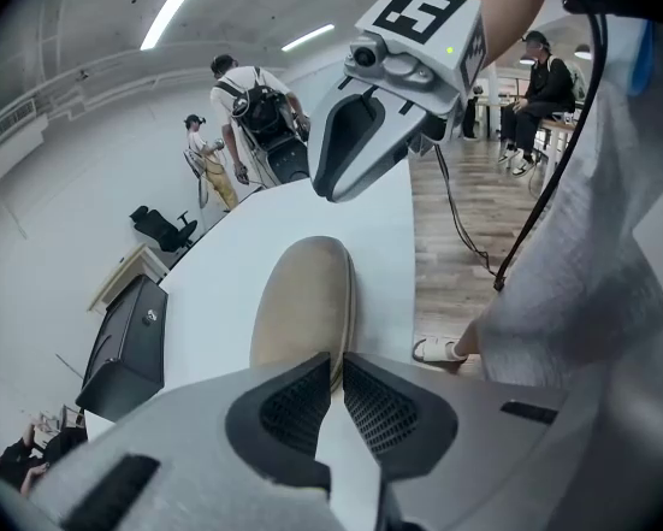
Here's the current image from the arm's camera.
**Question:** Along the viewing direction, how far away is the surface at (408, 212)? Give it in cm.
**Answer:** The depth is 25 cm.

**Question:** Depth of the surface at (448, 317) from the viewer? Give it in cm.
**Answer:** It's about 92 cm away.

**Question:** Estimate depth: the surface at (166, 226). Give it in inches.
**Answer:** Somewhere near 81 in.

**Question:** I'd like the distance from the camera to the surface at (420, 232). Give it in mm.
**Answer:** Maybe 1434 mm.

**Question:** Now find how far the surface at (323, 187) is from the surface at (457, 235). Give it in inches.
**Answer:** The distance is about 60 in.

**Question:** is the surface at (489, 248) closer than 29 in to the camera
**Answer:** No

